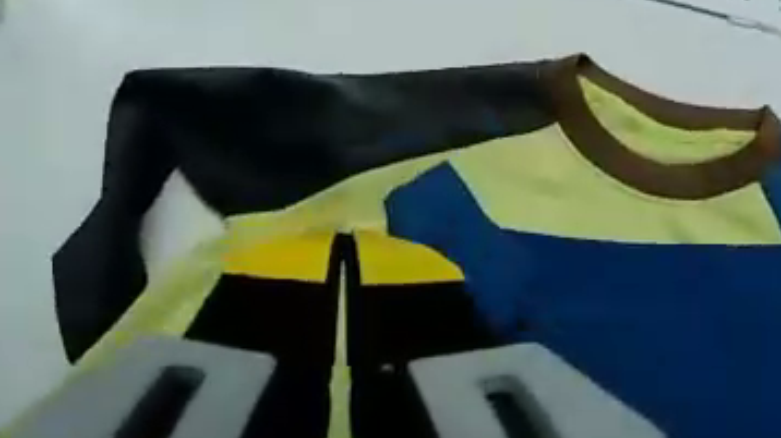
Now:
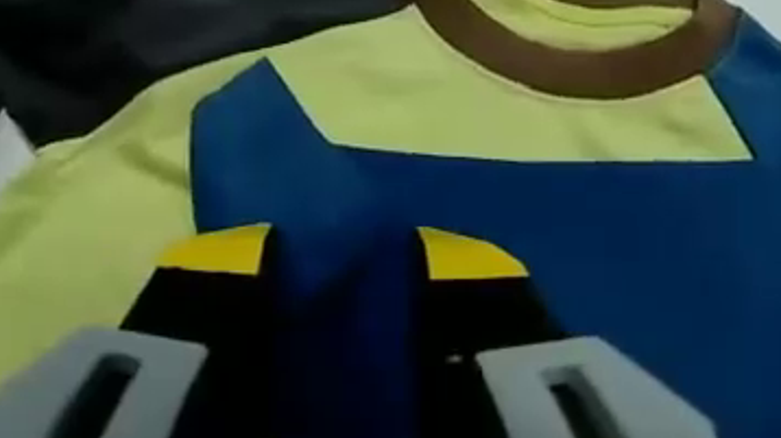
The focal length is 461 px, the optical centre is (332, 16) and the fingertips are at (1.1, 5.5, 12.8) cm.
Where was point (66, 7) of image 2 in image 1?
[259, 101]
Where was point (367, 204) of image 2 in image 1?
[522, 273]
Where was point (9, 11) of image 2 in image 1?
[201, 98]
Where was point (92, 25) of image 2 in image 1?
[285, 119]
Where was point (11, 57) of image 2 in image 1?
[197, 136]
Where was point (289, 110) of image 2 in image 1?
[466, 201]
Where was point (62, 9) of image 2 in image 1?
[255, 103]
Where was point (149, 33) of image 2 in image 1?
[344, 132]
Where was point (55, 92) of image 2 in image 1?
[243, 171]
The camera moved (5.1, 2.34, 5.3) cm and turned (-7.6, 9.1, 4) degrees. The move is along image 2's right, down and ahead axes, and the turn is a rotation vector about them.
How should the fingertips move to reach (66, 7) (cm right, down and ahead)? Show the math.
Same point in image 1: (259, 101)
Lens distortion: too large to triangulate
Estimated depth ≈ 20.3 cm
Right of the camera ≈ -13.3 cm
Down from the camera ≈ -0.5 cm
From the fingertips = (right, down, depth) - fingertips = (-13.3, -0.5, 20.3) - (1.1, 5.5, 12.8) = (-14.4, -6.0, 7.5) cm
Would the fingertips close on that exact spot? no
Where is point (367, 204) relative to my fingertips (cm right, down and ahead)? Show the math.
Same point in image 1: (522, 273)
Lens distortion: too large to triangulate
Estimated depth ≈ 13.1 cm
Right of the camera ≈ 1.1 cm
Down from the camera ≈ 5.7 cm
From the fingertips = (right, down, depth) - fingertips = (1.1, 5.7, 13.1) - (1.1, 5.5, 12.8) = (0.0, 0.2, 0.3) cm
Would the fingertips close on that exact spot? yes
